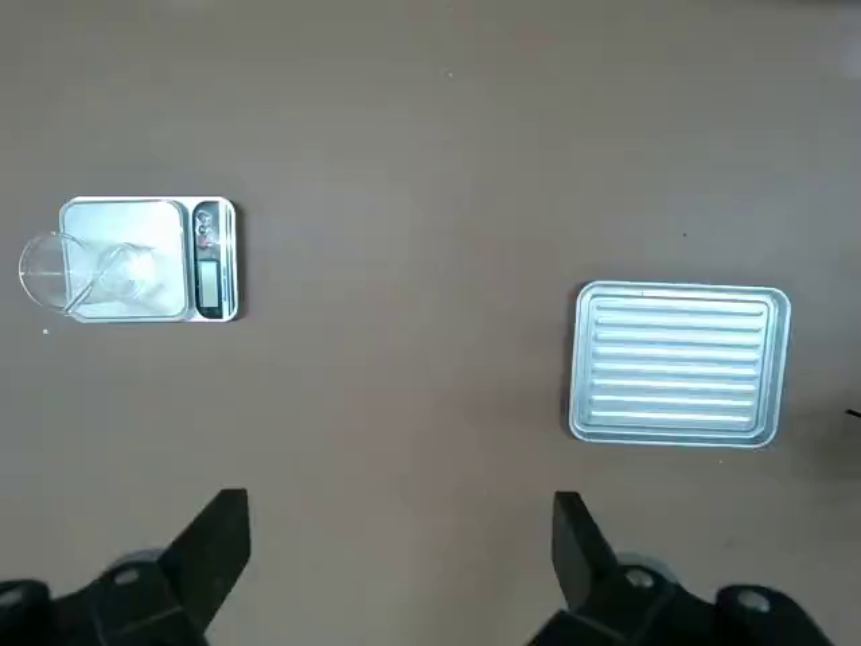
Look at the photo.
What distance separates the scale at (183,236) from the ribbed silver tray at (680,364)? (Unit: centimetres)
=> approx. 62.0 centimetres
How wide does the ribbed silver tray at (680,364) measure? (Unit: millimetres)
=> approx. 258 millimetres
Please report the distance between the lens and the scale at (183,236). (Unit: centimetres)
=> approx. 61.7 centimetres
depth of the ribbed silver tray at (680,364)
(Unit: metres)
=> approx. 0.640 metres
